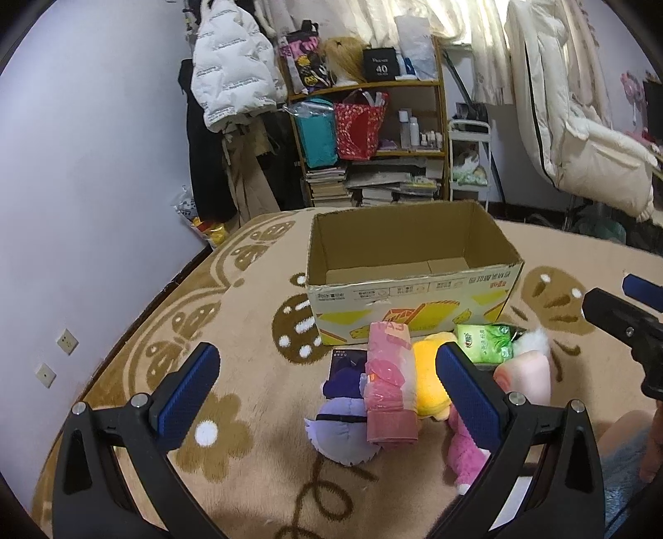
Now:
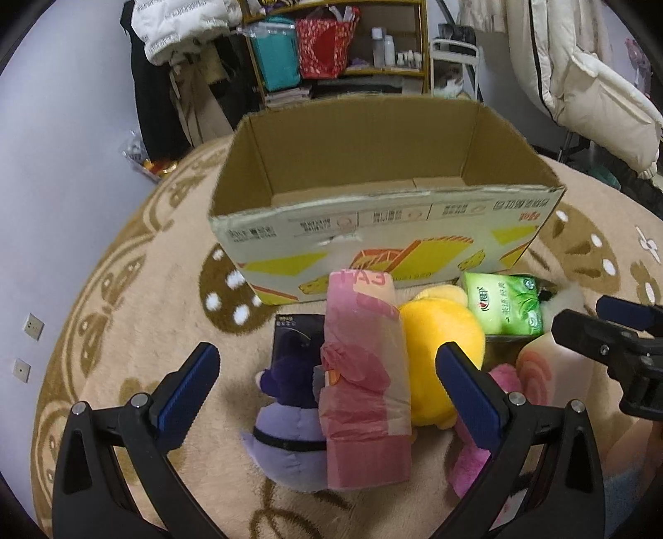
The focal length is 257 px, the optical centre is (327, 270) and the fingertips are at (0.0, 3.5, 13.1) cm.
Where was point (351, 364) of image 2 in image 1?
[383, 370]
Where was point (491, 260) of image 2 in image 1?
[476, 315]
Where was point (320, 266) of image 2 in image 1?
[365, 319]
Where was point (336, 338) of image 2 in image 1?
[375, 357]
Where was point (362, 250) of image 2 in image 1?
[391, 309]
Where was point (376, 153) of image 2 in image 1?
[401, 243]
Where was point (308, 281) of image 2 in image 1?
[356, 329]
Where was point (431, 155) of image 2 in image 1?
[440, 243]
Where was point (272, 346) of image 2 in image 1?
[330, 368]
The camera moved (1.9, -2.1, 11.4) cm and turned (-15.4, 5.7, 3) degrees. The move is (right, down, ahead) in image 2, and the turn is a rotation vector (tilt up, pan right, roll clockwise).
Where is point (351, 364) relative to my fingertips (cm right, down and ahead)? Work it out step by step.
Match in image 1: (383, 370)
Lens distortion: too large to triangulate
Depth ≈ 12.7 cm
Right of the camera ≈ 1.2 cm
Down from the camera ≈ 4.9 cm
From the fingertips = (right, down, depth) - fingertips = (1.2, 4.9, 12.7) - (0.0, 3.5, 13.1) = (1.2, 1.4, -0.4) cm
Between the fingers? maybe
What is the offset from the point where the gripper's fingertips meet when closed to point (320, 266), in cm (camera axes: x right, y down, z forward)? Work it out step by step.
Match in image 1: (365, 319)
Lens distortion: too large to triangulate
Depth ≈ 16.9 cm
Right of the camera = (x - centre x) * depth / focal length = (320 - 327) * 16.9 / 257 = -0.5 cm
Down from the camera = (y - centre y) * depth / focal length = (266 - 270) * 16.9 / 257 = -0.3 cm
From the fingertips = (right, down, depth) - fingertips = (-0.5, -0.3, 16.9) - (0.0, 3.5, 13.1) = (-0.5, -3.8, 3.8) cm
Between the fingers? no
